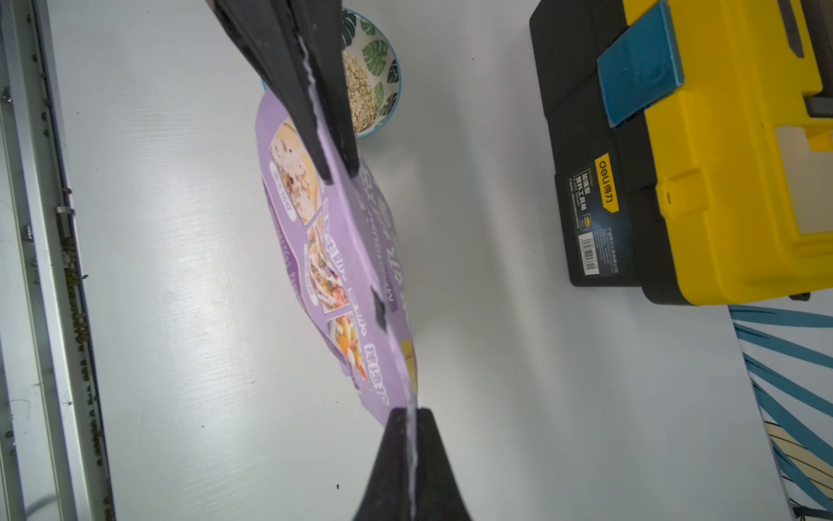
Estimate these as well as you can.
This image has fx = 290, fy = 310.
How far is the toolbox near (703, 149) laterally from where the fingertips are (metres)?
Right: 0.203 m.
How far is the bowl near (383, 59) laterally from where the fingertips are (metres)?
Left: 0.028 m.
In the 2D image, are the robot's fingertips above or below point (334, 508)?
Above.
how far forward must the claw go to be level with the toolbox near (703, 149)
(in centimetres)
15.2 cm.
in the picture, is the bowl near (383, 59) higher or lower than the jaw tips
Higher.
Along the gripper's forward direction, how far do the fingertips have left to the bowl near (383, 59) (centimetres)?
26.4 cm.
